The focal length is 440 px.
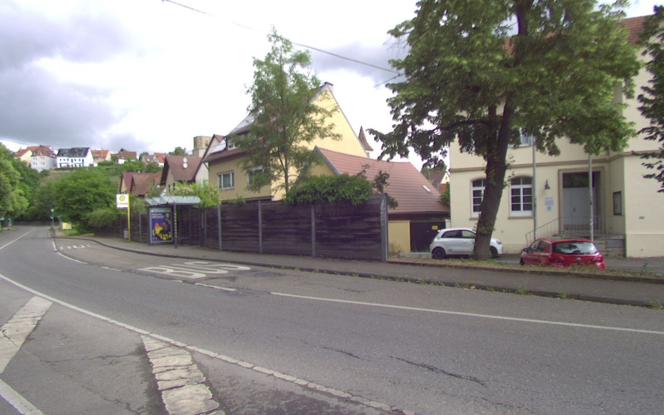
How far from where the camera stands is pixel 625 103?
506 inches

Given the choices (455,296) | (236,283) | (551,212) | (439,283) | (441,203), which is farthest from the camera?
(441,203)

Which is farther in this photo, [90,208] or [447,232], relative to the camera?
[90,208]

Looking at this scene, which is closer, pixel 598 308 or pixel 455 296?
pixel 598 308

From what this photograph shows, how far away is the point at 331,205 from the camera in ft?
48.6

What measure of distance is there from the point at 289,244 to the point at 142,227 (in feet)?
55.7

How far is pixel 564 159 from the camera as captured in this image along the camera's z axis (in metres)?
23.5

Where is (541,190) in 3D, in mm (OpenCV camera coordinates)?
(11031, -861, 23809)

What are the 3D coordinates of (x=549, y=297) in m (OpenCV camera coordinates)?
(3.96, 1.60, 8.14)

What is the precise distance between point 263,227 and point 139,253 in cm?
837

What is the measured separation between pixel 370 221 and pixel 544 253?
5.76 meters

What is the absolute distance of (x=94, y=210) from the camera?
154ft

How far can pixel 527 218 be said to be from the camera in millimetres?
23991

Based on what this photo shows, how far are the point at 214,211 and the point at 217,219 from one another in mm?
624

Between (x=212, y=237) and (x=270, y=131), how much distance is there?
21.7 feet

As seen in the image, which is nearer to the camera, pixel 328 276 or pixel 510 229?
pixel 328 276

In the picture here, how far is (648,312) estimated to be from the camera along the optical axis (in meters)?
6.89

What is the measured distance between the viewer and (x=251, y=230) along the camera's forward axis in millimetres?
17865

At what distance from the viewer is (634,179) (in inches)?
800

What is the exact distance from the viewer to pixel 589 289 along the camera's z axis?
8.34 metres

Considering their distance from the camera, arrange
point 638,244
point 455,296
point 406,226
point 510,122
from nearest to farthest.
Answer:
point 455,296 < point 510,122 < point 638,244 < point 406,226

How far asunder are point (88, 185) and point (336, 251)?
4169 cm

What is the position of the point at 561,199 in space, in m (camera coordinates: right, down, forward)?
(11.87, -0.40, 23.34)
